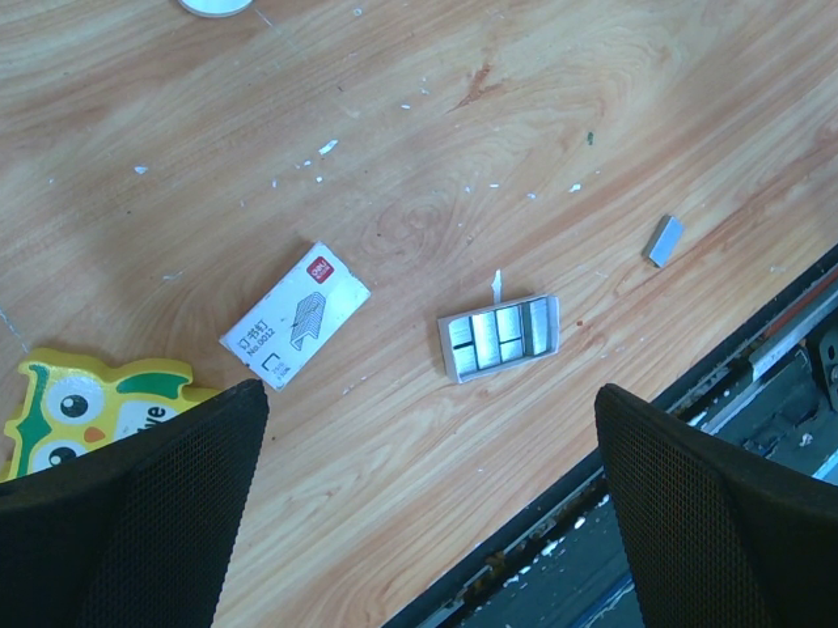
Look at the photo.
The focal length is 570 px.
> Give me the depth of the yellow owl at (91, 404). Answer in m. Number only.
0.195
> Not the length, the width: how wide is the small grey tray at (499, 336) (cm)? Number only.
3.2
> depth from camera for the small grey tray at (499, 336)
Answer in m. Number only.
0.272
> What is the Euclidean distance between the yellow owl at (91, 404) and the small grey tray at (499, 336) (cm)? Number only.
17.1
